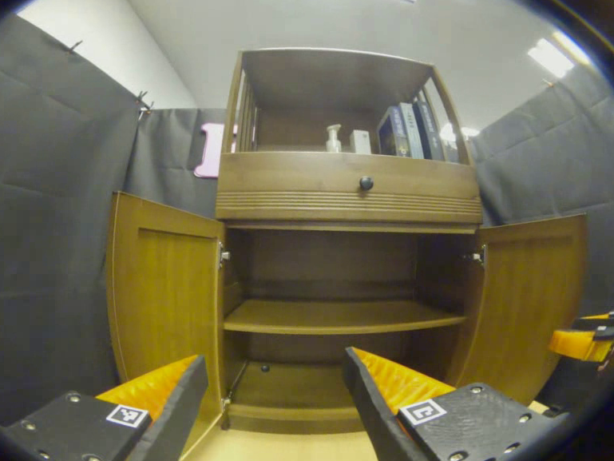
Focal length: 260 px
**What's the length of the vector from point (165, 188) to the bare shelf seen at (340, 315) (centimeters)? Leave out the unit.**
94.6

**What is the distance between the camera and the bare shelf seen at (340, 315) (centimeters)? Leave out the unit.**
59.1

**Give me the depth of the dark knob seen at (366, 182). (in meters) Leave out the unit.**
0.473

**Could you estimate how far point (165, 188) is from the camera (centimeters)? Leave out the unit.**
100.8

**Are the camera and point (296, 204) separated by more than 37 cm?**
Yep

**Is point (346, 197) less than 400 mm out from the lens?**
Nope

